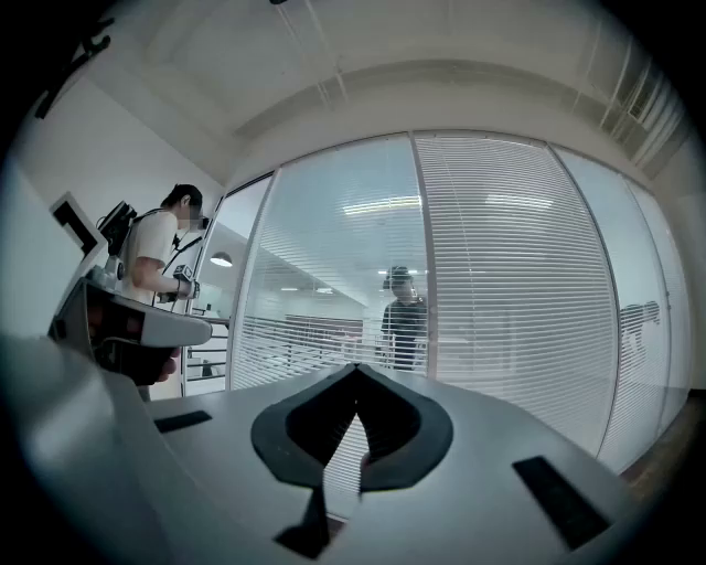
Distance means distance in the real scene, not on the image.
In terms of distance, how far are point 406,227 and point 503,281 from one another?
1.504ft

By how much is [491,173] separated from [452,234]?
0.458 metres

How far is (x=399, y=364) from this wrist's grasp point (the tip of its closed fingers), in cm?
57.1

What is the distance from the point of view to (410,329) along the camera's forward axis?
1.980 feet

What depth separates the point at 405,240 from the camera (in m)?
0.697

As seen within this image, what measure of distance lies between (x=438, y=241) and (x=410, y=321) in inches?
13.69

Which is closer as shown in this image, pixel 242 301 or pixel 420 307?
pixel 420 307

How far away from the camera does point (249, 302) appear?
0.900m

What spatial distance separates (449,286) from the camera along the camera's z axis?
58.0 cm

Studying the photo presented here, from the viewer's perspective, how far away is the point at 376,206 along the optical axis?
0.784 m

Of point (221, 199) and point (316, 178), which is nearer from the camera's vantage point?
point (316, 178)

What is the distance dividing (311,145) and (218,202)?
1302mm

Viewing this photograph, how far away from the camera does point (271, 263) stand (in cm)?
91.2

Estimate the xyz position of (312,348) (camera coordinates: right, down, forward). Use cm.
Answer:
(-18.8, 30.6, 71.2)

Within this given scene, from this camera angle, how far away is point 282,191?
106.0 cm

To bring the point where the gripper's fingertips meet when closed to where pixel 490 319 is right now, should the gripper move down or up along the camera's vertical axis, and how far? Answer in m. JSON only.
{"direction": "down", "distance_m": 0.088}

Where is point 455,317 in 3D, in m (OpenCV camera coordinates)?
(0.367, 0.133, 0.546)

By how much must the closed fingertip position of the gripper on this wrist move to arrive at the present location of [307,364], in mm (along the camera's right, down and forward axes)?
(-207, 331, 592)

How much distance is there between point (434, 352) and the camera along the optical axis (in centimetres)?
54.0

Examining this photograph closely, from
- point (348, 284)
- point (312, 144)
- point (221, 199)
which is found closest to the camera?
point (348, 284)

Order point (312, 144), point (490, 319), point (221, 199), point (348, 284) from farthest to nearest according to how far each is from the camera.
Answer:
1. point (221, 199)
2. point (312, 144)
3. point (348, 284)
4. point (490, 319)

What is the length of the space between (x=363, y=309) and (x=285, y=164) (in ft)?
4.348

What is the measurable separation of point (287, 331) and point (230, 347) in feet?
1.558

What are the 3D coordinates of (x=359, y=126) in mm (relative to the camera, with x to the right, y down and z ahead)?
(36, -1149, 976)

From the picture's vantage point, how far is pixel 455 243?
0.611 metres

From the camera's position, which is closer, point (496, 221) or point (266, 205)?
point (496, 221)

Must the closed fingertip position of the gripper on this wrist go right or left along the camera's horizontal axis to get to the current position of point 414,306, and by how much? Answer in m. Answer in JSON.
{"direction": "right", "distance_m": 0.240}
